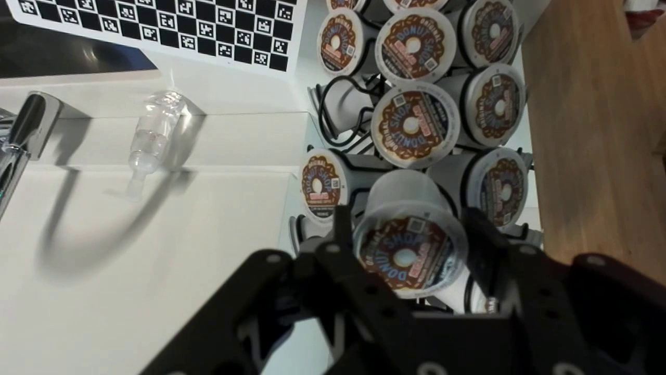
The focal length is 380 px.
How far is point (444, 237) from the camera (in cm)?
15.0
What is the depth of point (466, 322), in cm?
9.4
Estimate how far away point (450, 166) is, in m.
0.218
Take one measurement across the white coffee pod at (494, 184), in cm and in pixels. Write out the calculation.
True span ≈ 5.7 cm
Edges: (441, 160), (526, 199)
Span in pixels = √((526 - 441)² + (199 - 160)²) = 94 px
